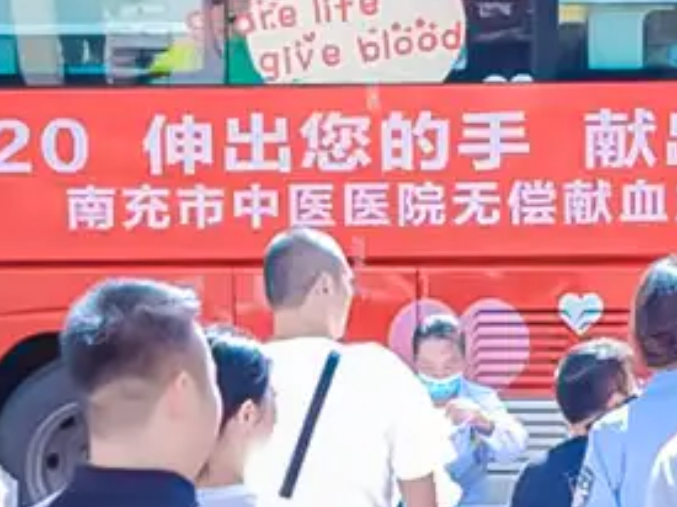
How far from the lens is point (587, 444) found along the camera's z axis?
11.5 feet

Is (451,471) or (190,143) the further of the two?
(190,143)

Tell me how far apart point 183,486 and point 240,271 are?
4139 millimetres

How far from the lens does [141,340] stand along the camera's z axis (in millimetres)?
2278

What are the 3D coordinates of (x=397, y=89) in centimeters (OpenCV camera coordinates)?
(24, -65, 625)

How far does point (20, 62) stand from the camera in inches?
254

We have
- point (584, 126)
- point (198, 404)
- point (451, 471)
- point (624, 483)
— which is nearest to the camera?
point (198, 404)

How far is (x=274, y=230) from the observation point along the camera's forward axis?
250 inches

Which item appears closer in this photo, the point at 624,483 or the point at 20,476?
the point at 624,483

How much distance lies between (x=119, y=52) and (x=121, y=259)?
2.70 ft

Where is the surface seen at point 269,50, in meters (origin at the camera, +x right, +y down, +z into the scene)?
(-0.27, -0.80, 6.31)

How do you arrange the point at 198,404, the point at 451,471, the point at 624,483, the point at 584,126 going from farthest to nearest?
the point at 584,126 > the point at 451,471 > the point at 624,483 > the point at 198,404

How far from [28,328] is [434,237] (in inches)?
66.2

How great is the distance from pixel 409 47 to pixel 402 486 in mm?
3097

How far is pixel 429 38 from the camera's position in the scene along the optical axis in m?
6.23

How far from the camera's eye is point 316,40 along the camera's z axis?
627cm

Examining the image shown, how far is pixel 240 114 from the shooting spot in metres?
6.32

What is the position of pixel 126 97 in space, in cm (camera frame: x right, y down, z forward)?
(-83, -62, 638)

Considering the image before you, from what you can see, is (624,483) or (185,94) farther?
(185,94)

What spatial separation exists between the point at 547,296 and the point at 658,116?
0.84 m

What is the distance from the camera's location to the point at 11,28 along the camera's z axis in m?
6.47

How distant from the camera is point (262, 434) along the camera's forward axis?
2.88m

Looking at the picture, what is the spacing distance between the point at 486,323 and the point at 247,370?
355cm
